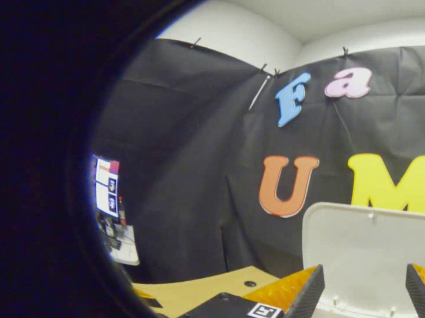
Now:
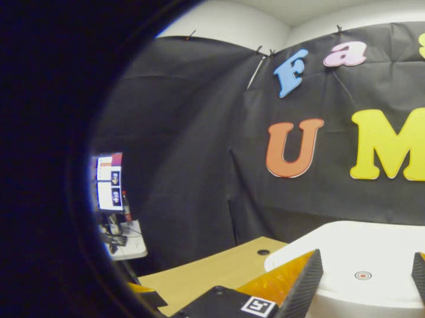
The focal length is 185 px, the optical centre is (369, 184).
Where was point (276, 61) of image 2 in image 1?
[279, 83]
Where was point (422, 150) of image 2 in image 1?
[421, 206]
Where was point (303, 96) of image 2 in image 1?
[301, 128]
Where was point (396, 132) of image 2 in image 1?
[395, 183]
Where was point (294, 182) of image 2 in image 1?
[285, 222]
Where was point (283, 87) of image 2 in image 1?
[282, 115]
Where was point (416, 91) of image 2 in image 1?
[421, 133]
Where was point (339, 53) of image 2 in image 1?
[342, 82]
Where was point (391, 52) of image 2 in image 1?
[397, 83]
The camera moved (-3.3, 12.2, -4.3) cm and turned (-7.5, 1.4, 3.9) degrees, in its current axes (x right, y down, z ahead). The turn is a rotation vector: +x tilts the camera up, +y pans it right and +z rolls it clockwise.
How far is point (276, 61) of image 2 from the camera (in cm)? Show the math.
Same point in image 1: (279, 83)
Lens distortion: too large to triangulate
Estimated depth ≈ 84.0 cm
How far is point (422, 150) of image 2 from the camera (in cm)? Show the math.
Same point in image 1: (421, 206)
Lens distortion: too large to triangulate
Estimated depth ≈ 62.1 cm
